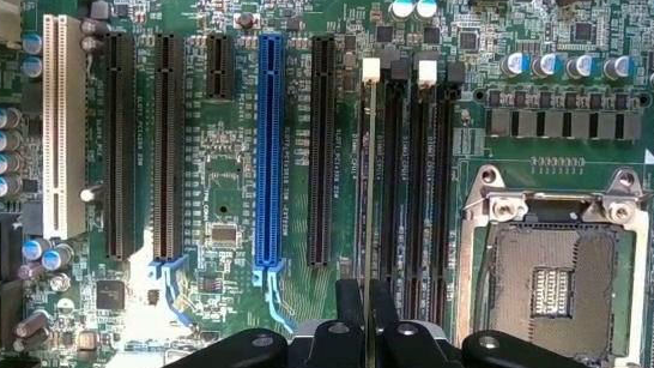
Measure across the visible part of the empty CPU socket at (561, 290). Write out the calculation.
Real size: about 4.7 cm
Edge pixels: (494, 286), (609, 293)
Size in the image = sqrt((609 - 494)^2 + (293 - 286)^2) = 115 px
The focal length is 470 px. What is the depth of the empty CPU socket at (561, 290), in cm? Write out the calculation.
Distance = focal length * real size / size in the image = 470 * 4.7 / 115 = 19.2 cm
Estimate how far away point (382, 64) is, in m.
0.187
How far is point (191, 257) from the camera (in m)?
0.196
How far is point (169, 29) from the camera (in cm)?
19.1
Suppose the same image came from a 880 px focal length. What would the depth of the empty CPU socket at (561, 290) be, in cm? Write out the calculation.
Distance = focal length * real size / size in the image = 880 * 4.7 / 115 = 36.0 cm
